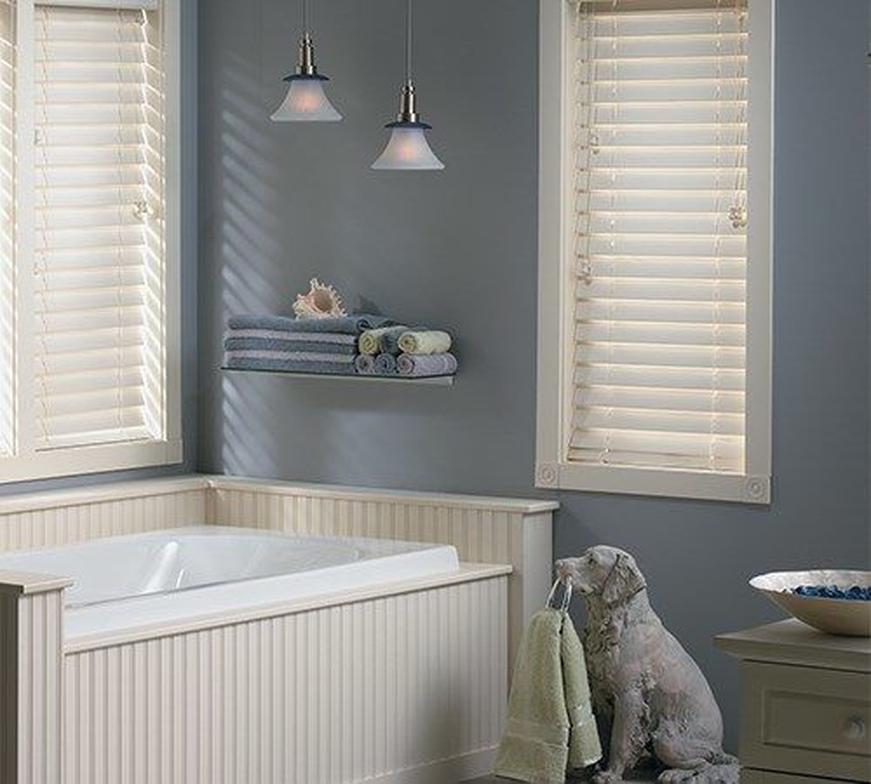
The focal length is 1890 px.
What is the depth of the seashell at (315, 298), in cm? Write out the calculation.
Edges: (291, 307), (344, 307)
True size ≈ 14.9 cm
Size in the image = 344 − 291 = 53 px
Distance = focal length × true size / size in the image = 1890 × 14.9 / 53 = 531.3 cm
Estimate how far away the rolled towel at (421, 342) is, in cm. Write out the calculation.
Edges: (398, 342), (452, 342)
True size ≈ 14.5 cm
Size in the image = 452 − 398 = 54 px
Distance = focal length × true size / size in the image = 1890 × 14.5 / 54 = 507.5 cm
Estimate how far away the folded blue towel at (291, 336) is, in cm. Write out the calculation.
Edges: (225, 332), (356, 339)
True size ≈ 37.0 cm
Size in the image = √((356 − 225)² + (339 − 332)²) = 131 px
Distance = focal length × true size / size in the image = 1890 × 37.0 / 131 = 533.8 cm
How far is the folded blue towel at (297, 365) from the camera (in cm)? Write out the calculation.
Edges: (223, 360), (355, 367)
True size ≈ 37.3 cm
Size in the image = √((355 − 223)² + (367 − 360)²) = 132 px
Distance = focal length × true size / size in the image = 1890 × 37.3 / 132 = 534.1 cm
